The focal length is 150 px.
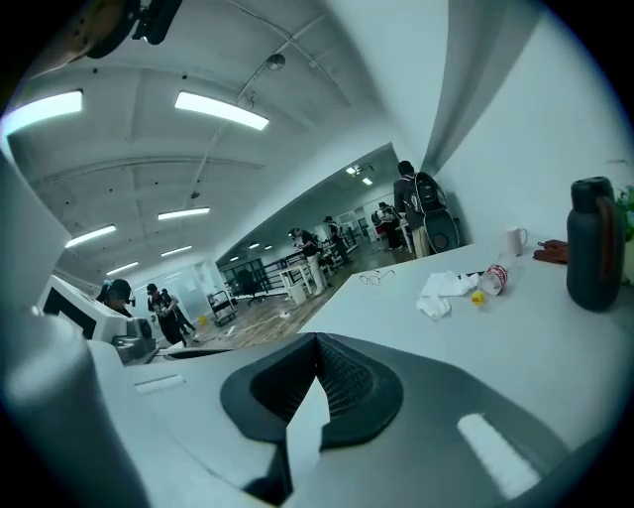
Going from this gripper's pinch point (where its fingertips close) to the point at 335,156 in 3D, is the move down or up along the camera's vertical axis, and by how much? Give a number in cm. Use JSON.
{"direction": "up", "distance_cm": 171.1}

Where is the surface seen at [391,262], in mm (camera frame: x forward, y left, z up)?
(2902, -1535, -159)

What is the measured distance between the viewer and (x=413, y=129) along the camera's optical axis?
1.033 metres

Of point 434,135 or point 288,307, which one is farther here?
point 288,307

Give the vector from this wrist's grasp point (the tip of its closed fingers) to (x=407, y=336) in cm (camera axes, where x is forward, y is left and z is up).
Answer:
(18.2, -21.4, -13.6)

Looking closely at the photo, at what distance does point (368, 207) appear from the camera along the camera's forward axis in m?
4.442

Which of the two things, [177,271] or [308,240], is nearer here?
[308,240]

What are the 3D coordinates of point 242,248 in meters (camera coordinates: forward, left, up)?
(4.569, 2.447, 0.201)

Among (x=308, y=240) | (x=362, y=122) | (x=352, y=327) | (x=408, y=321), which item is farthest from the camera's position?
(x=308, y=240)

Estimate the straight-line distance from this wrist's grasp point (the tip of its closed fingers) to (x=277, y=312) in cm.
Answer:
295.1

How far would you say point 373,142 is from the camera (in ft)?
6.209

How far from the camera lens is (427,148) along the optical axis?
3.194 feet

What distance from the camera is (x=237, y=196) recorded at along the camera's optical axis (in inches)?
143.07

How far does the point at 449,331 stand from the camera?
23.4cm

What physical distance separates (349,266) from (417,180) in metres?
2.996

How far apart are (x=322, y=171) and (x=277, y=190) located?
3.648 feet

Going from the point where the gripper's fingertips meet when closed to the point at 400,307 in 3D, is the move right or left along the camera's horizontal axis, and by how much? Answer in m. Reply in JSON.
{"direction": "right", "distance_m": 0.260}

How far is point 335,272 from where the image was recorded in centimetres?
396.3

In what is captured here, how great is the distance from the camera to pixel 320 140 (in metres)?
2.287

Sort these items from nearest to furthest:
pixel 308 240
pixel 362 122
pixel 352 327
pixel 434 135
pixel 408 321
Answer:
1. pixel 408 321
2. pixel 352 327
3. pixel 434 135
4. pixel 362 122
5. pixel 308 240

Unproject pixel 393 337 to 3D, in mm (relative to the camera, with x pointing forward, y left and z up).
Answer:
(308, -182, -198)

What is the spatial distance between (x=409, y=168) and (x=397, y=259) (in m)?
1.945

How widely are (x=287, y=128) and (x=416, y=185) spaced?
7.905 feet

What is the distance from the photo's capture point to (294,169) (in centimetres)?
269.2

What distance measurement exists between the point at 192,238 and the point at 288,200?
144.83 inches

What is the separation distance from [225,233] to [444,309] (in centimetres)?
525.0

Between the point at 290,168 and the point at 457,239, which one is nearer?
the point at 457,239
